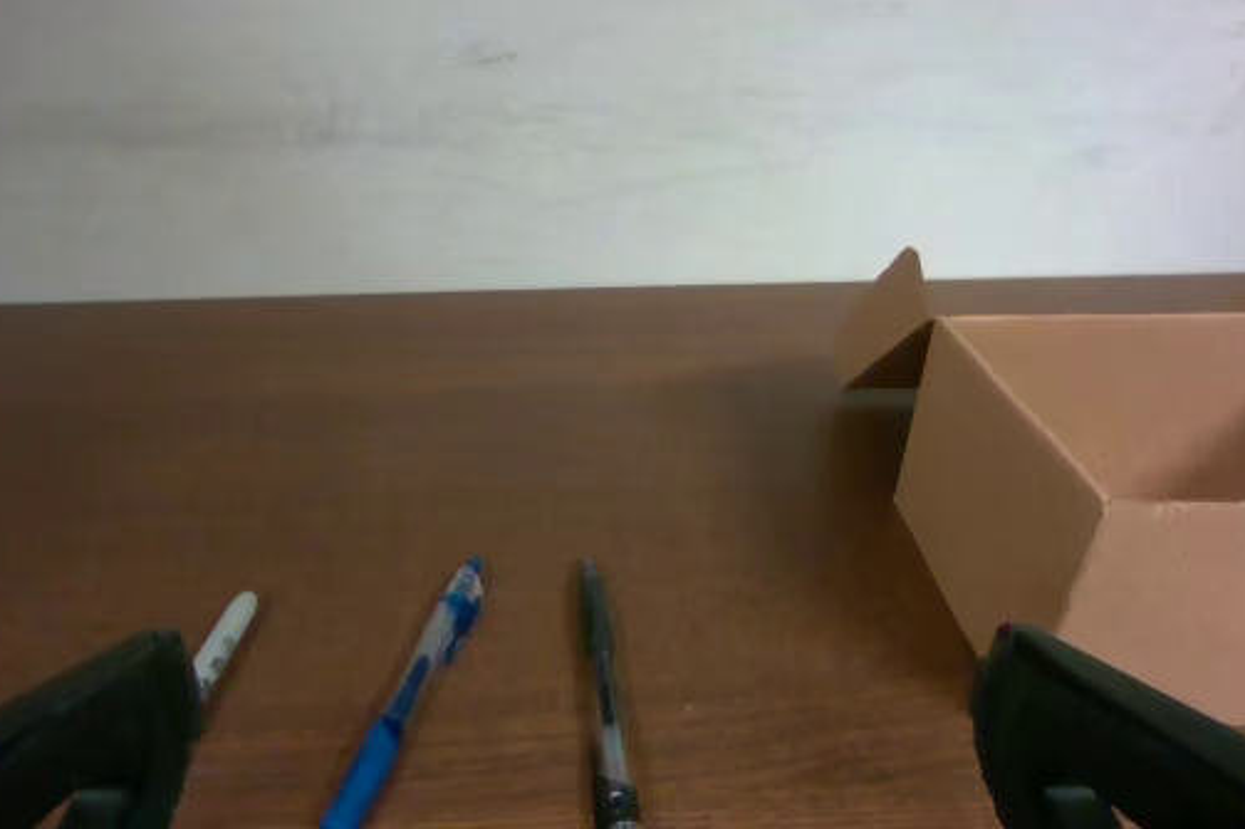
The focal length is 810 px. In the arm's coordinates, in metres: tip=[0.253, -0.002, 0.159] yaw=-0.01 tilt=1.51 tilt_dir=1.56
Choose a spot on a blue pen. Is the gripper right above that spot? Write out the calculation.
Blue pen: pixel (456, 609)
Spot straight below the gripper: below the image
Error right in the image ≈ -0.057 m
Error up in the image ≈ 0.172 m
Image right, in the arm's axes = (cos(yaw), sin(yaw)) = (cos(-0.01), sin(-0.01)) = (1.000, -0.010)
Image up, in the arm's axes = (-sin(yaw), cos(yaw)) = (0.010, 1.000)
Move = error right · image right + error up · image up = -0.057 · (1.000, -0.010) + 0.172 · (0.010, 1.000) = (-0.055, 0.173) m
Goal = tip + move = (0.253, -0.002) + (-0.055, 0.173) = (0.198, 0.171) m
Length of the move = √((-0.055)² + 0.173²) = 0.182 m
Lined up (within 0.02 m)? 0.182 ≥ 0.02, so no
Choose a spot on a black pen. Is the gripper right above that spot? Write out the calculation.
Black pen: pixel (592, 607)
Spot straight below the gripper: below the image
Error right in the image ≈ -0.002 m
Error up in the image ≈ 0.175 m
Image right, in the arm's axes = (cos(yaw), sin(yaw)) = (cos(-0.01), sin(-0.01)) = (1.000, -0.010)
Image up, in the arm's axes = (-sin(yaw), cos(yaw)) = (0.010, 1.000)
Move = error right · image right + error up · image up = -0.002 · (1.000, -0.010) + 0.175 · (0.010, 1.000) = (0.000, 0.175) m
Goal = tip + move = (0.253, -0.002) + (0.000, 0.175) = (0.253, 0.173) m
Length of the move = √(0.000² + 0.175²) = 0.175 m
Lined up (within 0.02 m)? 0.175 ≥ 0.02, so no
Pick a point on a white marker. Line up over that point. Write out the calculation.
White marker: pixel (214, 654)
Spot straight below the gripper: below the image
Error right in the image ≈ -0.144 m
Error up in the image ≈ 0.148 m
Image right, in the arm's axes = (cos(yaw), sin(yaw)) = (cos(-0.01), sin(-0.01)) = (1.000, -0.010)
Image up, in the arm's axes = (-sin(yaw), cos(yaw)) = (0.010, 1.000)
Move = error right · image right + error up · image up = -0.144 · (1.000, -0.010) + 0.148 · (0.010, 1.000) = (-0.143, 0.149) m
Goal = tip + move = (0.253, -0.002) + (-0.143, 0.149) = (0.110, 0.147) m
Length of the move = √((-0.143)² + 0.149²) = 0.207 m
Lined up before the move (within 0.02 m)? 0.207 ≥ 0.02, so no
